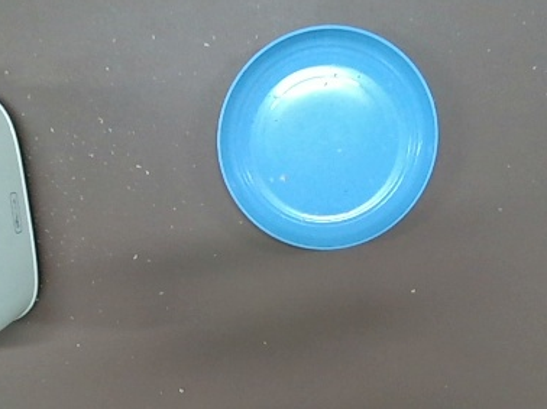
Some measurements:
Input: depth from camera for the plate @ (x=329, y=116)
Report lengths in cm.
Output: 51.6 centimeters
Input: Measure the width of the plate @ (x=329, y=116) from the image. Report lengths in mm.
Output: 199 millimeters
